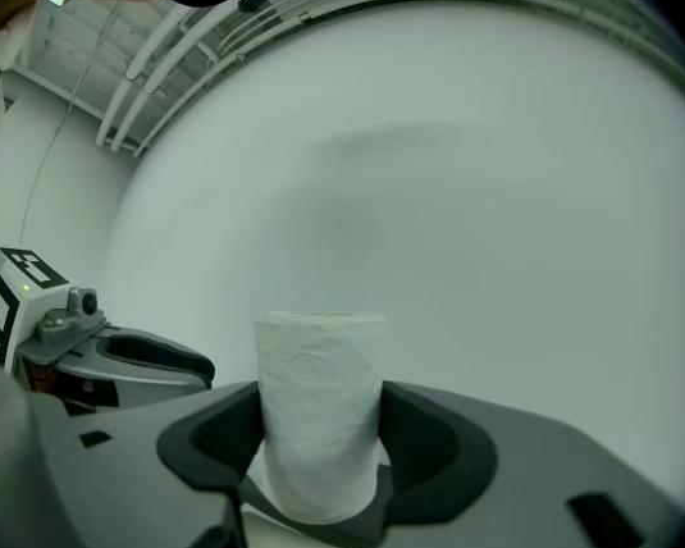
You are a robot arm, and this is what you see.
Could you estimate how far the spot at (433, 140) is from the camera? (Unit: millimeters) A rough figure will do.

206

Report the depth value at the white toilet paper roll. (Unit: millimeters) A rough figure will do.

62

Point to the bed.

Bed not visible.

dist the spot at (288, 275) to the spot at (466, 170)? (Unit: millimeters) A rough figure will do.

233

